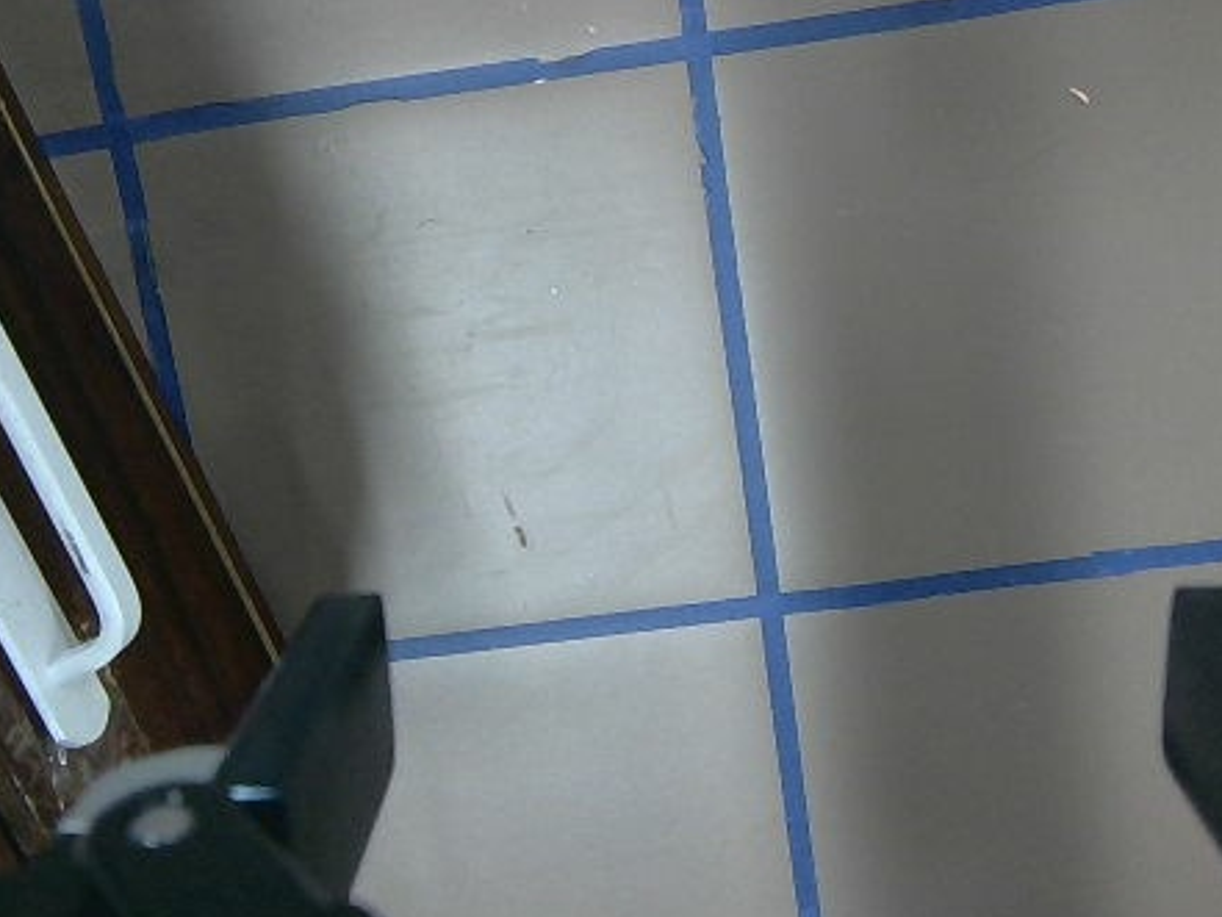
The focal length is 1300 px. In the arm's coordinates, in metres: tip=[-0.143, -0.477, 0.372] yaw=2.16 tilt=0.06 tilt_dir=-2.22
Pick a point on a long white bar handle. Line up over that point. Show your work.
Long white bar handle: pixel (59, 666)
Going straight down, the gripper lands at: (748, 257)
Offset right in the picture ≈ -0.205 m
Offset up in the picture ≈ -0.096 m
Picture right, in the arm's axes = (cos(yaw), sin(yaw)) = (cos(2.16), sin(2.16)) = (-0.556, 0.831)
Picture up, in the arm's axes = (-sin(yaw), cos(yaw)) = (-0.831, -0.556)
Move = offset right × picture right + offset up × picture up = -0.205 × (-0.556, 0.831) + (-0.096) × (-0.831, -0.556) = (0.194, -0.117) m
Goal = tip + move = (-0.143, -0.477) + (0.194, -0.117) = (0.051, -0.594) m
Length of the move = √(0.194² + (-0.117)²) = 0.227 m
Lined up before the move (within 0.02 m)? 0.227 ≥ 0.02, so no
